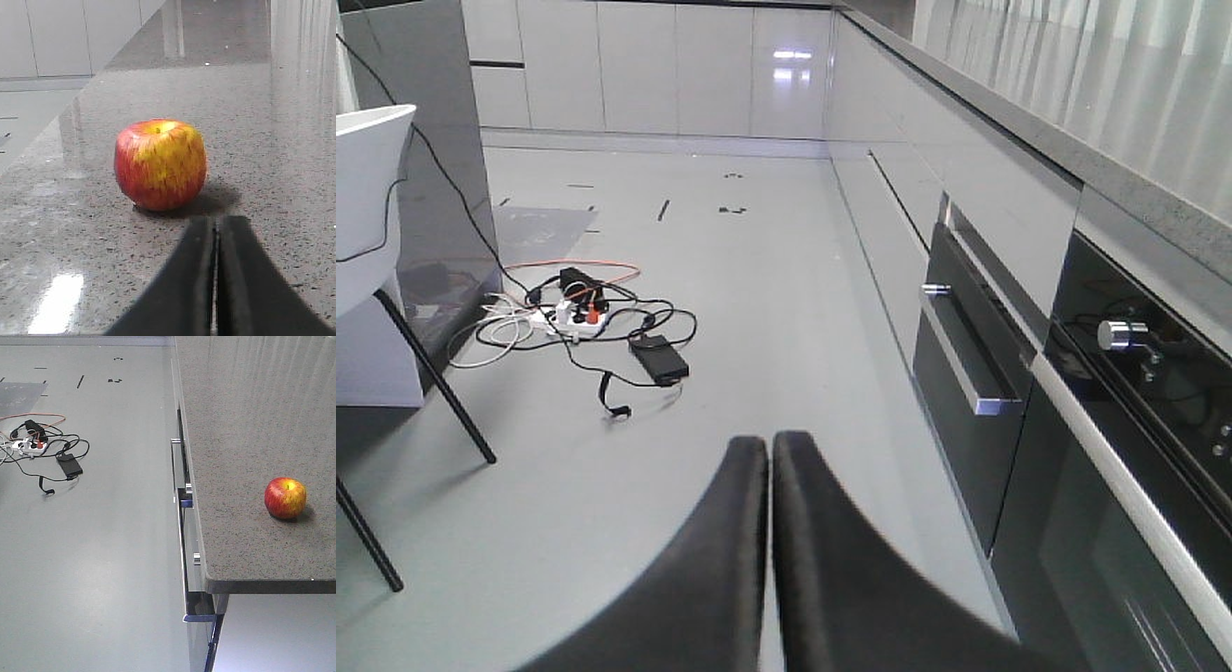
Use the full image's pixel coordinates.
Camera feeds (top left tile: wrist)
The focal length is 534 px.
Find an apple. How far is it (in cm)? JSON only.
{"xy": [161, 163], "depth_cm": 39.3}
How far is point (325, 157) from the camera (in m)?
0.51
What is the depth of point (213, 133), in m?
0.59
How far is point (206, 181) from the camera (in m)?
0.47
